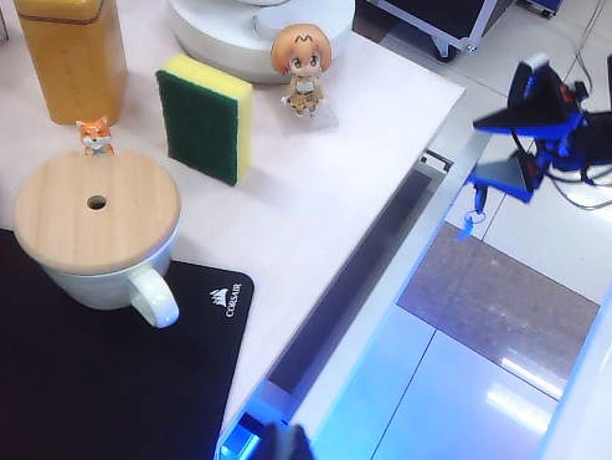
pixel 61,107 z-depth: 52.7 cm.
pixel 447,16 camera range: 167.2 cm.
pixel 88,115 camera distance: 53.6 cm.
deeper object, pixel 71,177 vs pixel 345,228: Pixel 345,228.
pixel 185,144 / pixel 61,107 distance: 12.3 cm.
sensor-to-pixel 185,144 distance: 50.6 cm.
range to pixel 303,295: 46.5 cm.
